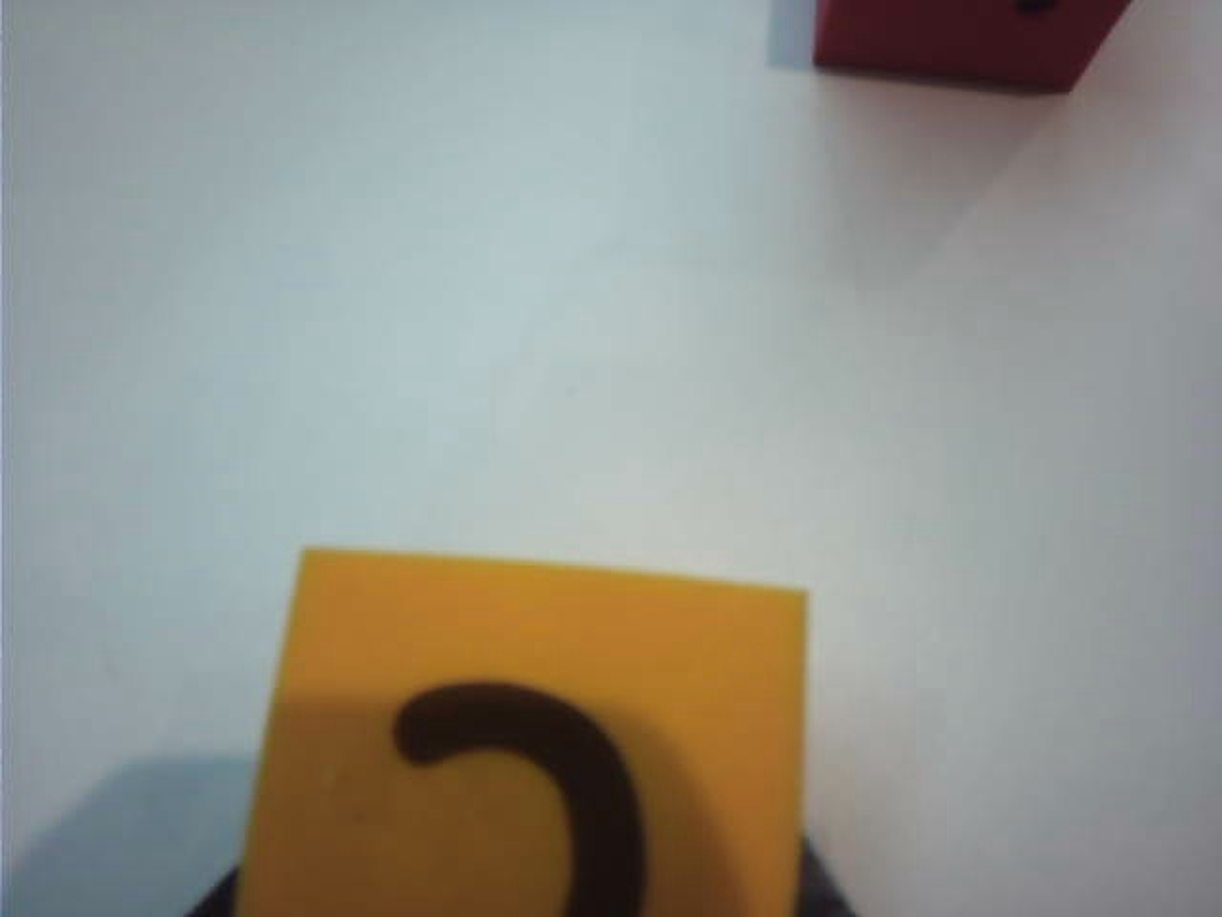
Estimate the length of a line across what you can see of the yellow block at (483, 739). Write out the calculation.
Physical size ≈ 4.6 cm
Opposite edges: (268, 733), (801, 748)
Apparent size = sqrt((801 - 268)^2 + (748 - 733)^2) = 533 px
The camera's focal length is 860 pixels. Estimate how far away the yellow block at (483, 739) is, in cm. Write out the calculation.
Depth = focal length * physical size / apparent size = 860 * 4.6 / 533 = 7.4 cm
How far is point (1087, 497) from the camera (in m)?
0.141
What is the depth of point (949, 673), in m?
0.131
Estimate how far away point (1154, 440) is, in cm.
14.4
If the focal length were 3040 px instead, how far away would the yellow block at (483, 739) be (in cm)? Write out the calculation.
Depth = focal length * physical size / apparent size = 3040 * 4.6 / 533 = 26.2 cm
